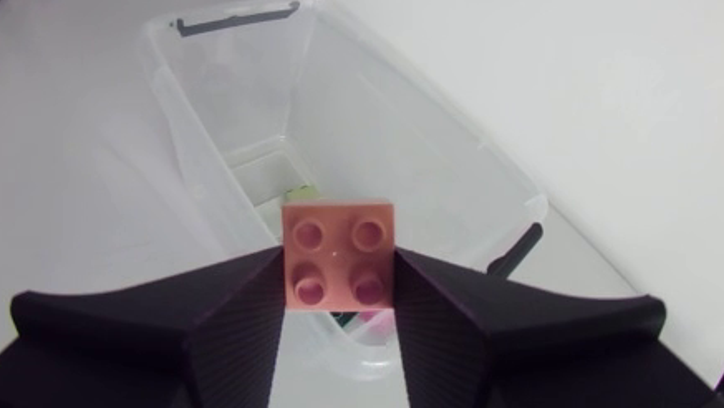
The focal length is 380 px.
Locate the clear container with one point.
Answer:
[232, 22]

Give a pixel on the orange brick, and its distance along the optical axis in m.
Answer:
(338,251), 0.102 m

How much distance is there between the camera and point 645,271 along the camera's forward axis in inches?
18.46

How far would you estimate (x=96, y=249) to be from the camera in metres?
0.291

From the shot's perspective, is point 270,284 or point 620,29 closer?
point 270,284

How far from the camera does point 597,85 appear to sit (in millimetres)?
403

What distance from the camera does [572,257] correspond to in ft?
1.568

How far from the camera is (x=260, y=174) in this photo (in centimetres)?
39.9

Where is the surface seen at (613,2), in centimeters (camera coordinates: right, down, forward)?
(30.9, -22.8, 33.0)

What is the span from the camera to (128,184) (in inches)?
13.34

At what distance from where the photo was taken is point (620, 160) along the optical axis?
428 mm

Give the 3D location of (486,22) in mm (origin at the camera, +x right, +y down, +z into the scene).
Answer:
(176, -246, 459)

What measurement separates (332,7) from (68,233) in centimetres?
33.9

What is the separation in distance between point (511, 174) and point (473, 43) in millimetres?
321

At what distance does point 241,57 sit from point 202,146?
0.166m

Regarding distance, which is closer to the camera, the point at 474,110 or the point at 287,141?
the point at 287,141

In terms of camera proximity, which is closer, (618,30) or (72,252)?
(72,252)

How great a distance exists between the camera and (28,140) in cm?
31.4

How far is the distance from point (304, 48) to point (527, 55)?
30.4 centimetres
